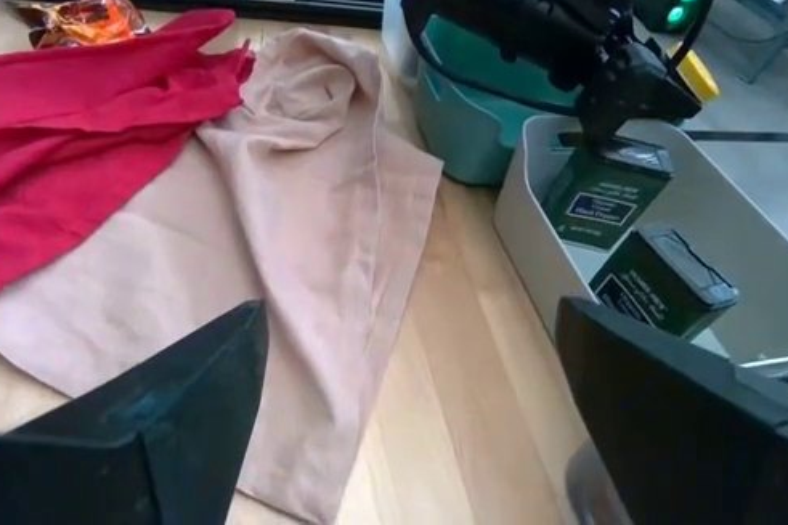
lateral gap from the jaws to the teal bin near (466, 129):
Right 6.1 centimeters
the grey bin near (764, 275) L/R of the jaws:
Right
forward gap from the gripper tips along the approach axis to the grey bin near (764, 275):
20.8 centimeters
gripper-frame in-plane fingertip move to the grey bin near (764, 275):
Right 24.5 centimeters and down 8.5 centimeters
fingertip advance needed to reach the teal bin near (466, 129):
28.5 centimeters
